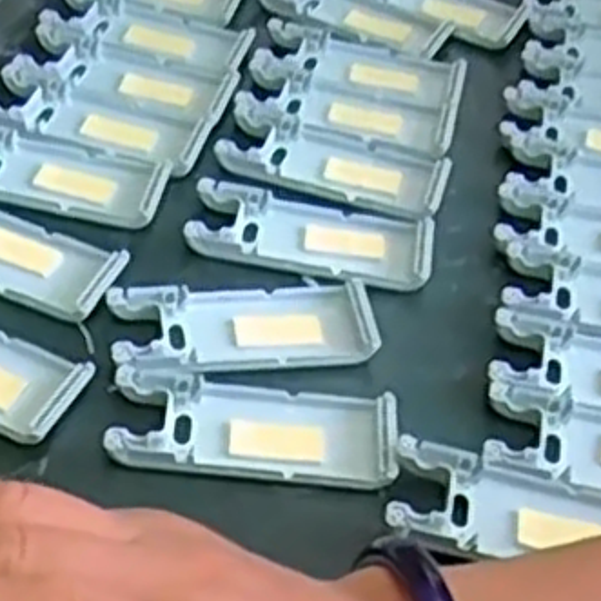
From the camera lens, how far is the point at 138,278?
0.462 m

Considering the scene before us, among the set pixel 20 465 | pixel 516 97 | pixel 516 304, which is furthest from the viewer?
pixel 516 97

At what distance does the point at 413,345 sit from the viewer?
1.526 ft

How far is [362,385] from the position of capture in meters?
0.449

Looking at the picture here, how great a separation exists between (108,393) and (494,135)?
0.248 metres

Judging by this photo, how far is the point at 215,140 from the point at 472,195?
12.3cm

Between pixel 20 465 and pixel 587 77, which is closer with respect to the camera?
pixel 20 465

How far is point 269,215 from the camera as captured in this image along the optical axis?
50.3 cm

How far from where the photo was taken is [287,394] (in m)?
0.430

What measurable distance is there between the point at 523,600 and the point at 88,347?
0.692 feet

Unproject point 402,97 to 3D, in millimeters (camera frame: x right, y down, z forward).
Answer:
(51, -103, 576)

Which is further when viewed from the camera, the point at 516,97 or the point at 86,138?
the point at 516,97

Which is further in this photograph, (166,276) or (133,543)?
(166,276)

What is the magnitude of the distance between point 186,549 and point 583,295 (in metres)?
0.289

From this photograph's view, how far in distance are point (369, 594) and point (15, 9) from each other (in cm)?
40.7

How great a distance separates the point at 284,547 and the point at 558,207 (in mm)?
217

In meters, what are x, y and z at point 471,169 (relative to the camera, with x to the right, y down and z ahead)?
(0.081, -0.062, 0.542)

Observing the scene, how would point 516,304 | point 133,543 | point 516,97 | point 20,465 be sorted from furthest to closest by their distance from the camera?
point 516,97 → point 516,304 → point 20,465 → point 133,543

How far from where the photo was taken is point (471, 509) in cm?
40.2

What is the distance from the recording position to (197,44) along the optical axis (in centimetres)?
58.3

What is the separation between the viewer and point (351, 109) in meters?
0.564

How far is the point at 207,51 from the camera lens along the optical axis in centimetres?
57.8

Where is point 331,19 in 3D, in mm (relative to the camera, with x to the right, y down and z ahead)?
(16, -152, 616)
